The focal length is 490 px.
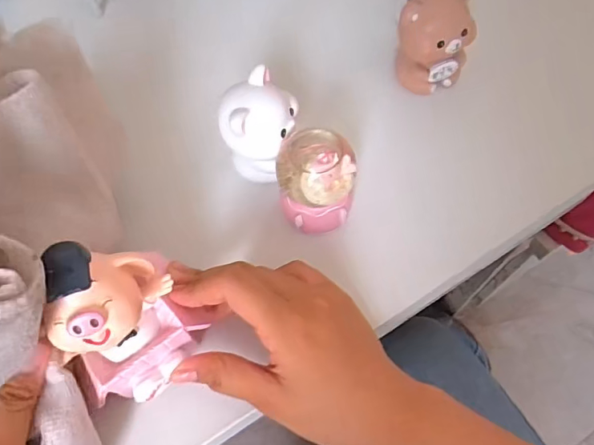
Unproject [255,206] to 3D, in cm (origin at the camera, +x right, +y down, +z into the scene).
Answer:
(-2.6, -1.0, 31.1)

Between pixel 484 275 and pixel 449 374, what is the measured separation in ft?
1.083

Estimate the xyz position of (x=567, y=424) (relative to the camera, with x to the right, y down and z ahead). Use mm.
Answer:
(511, 383, 923)

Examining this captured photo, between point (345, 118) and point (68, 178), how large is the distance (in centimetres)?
18.4

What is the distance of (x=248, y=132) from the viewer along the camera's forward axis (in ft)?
0.885

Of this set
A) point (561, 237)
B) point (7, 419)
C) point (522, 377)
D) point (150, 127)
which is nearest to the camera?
point (7, 419)

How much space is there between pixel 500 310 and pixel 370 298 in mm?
822

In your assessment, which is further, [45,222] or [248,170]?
[248,170]

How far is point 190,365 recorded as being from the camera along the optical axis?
243 mm

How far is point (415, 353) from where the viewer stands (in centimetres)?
49.0

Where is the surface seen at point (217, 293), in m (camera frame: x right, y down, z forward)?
(-0.038, 0.034, 0.233)

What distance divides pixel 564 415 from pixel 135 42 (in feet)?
3.216

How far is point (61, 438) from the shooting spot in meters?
0.216

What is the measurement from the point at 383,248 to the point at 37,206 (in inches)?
7.43

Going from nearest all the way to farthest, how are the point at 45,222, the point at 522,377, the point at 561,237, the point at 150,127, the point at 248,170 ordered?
the point at 45,222, the point at 248,170, the point at 150,127, the point at 561,237, the point at 522,377

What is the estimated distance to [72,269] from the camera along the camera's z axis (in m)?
0.201

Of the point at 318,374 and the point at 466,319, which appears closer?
the point at 318,374

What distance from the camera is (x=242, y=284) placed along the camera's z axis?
228mm

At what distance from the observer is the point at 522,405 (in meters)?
0.961

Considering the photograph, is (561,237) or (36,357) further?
(561,237)

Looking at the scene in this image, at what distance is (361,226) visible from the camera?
30.7cm

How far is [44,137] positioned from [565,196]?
0.297 metres

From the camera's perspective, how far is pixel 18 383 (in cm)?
21.3
